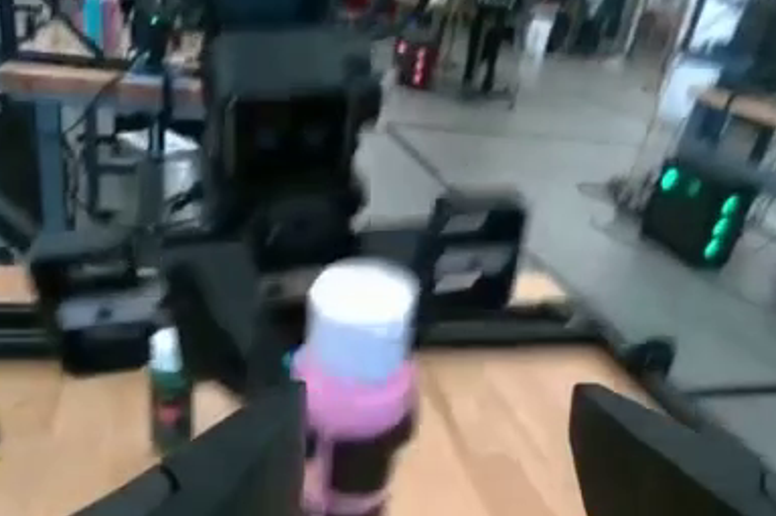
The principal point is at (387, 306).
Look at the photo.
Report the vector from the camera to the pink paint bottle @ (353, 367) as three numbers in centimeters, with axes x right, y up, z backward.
(-0.8, -1.8, -16.8)
